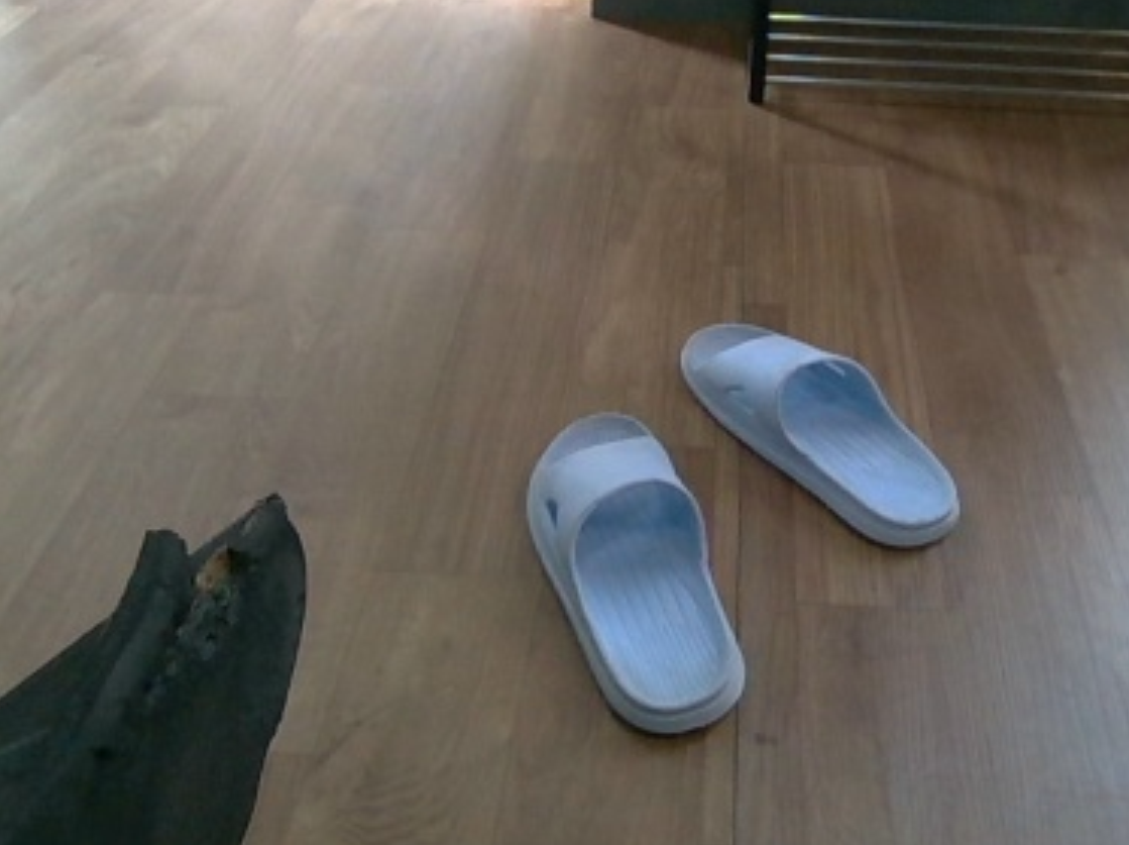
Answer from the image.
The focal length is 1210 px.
Question: Check whether the width of the slides @ (637, 564) is under 14 cm.
Answer: Yes.

Question: How far does the slides @ (637, 564) lie from the point of view of this shot? Round it. Tell me briefly.
Answer: Roughly 72 cm.

